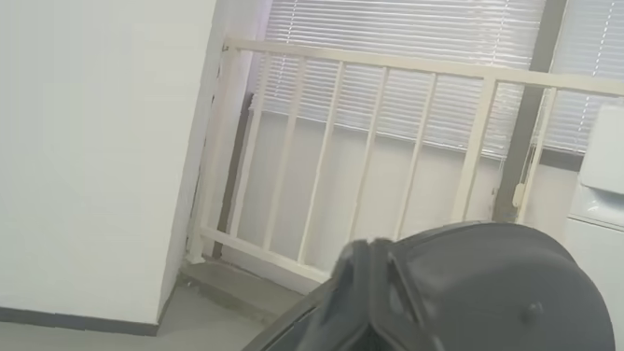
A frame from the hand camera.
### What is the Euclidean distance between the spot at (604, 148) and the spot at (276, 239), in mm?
1265 mm

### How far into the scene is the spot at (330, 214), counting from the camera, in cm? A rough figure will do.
146 cm

